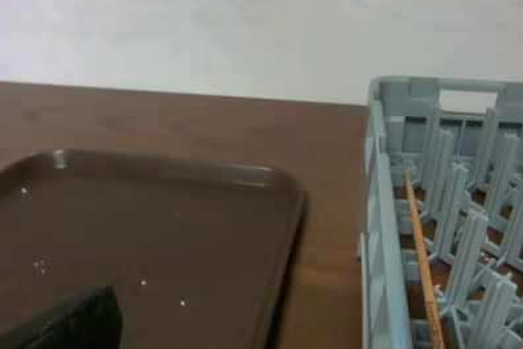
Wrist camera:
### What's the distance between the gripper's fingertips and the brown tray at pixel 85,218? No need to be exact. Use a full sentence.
The Euclidean distance from the gripper fingertips to the brown tray at pixel 85,218 is 14 inches.

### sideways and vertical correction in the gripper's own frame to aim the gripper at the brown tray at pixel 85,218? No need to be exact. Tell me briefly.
Shift 8 inches left and 5 inches down.

